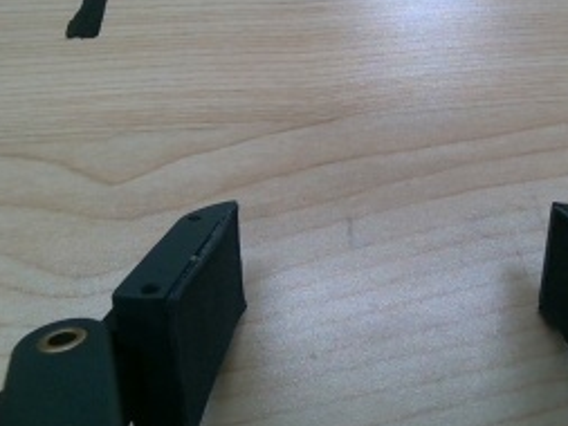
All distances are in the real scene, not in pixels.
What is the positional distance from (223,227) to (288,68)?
2.91 inches

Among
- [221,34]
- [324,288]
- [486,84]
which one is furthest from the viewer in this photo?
[221,34]

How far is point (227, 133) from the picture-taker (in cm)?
13.3

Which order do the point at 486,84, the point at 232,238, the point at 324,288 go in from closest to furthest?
the point at 232,238 → the point at 324,288 → the point at 486,84

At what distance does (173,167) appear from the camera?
12.9 centimetres

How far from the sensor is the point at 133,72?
0.483 ft

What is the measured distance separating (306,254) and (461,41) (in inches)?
3.28

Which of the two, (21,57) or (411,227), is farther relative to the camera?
(21,57)

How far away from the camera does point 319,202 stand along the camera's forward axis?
0.119 meters

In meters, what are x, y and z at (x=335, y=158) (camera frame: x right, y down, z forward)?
(0.014, -0.014, 0.125)

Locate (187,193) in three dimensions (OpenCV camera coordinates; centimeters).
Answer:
(-2.3, -0.5, 12.5)

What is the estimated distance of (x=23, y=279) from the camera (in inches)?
4.65

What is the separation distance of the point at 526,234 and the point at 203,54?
104 millimetres

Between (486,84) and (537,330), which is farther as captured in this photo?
(486,84)

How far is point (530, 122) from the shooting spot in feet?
0.406

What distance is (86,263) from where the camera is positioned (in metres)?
0.119

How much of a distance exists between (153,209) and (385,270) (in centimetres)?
5.8

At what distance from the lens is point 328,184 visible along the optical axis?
0.122 m

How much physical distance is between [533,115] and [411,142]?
0.115 ft

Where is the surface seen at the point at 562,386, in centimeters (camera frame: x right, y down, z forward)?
(5.6, 3.5, 9.2)

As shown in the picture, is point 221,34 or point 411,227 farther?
point 221,34

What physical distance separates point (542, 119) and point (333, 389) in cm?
8.9

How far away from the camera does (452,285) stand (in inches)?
4.14
